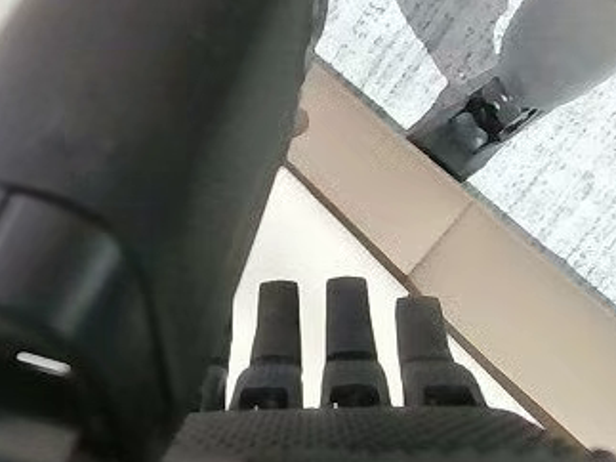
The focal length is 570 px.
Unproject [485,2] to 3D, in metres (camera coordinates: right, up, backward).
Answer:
(0.185, 0.239, -0.641)

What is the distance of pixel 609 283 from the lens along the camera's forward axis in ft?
2.043

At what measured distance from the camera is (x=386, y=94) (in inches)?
25.85

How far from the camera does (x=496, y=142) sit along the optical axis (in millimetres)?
606

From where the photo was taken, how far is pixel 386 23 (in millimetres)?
654

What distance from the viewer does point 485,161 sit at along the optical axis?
627mm

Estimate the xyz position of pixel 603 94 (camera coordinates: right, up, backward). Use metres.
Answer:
(0.296, 0.136, -0.618)

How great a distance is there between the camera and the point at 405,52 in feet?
2.141

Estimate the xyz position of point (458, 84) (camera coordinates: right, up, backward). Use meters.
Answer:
(0.161, 0.157, -0.647)

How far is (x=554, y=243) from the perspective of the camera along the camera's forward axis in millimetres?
628

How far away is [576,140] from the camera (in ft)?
2.039

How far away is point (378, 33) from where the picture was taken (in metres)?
0.656
